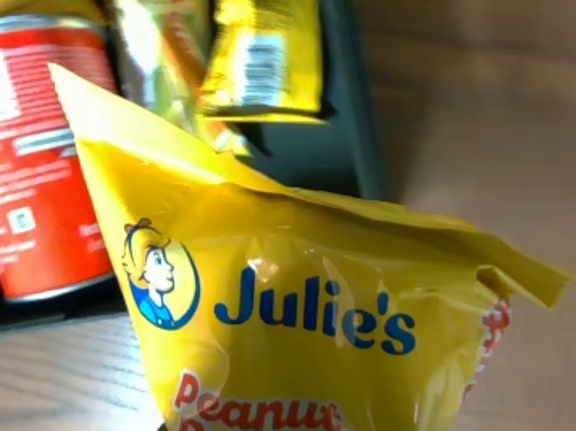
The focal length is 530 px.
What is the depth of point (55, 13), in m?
0.216
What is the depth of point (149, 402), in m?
0.289
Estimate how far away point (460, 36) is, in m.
0.217
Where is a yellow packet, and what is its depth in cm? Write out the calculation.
Pixel: (263, 83)
Edges: (218, 37), (318, 37)
Size in the image = 318 - 218 = 100 px
Real size ≈ 3.9 cm
Depth = focal length × real size / size in the image = 530 × 3.9 / 100 = 20.7 cm
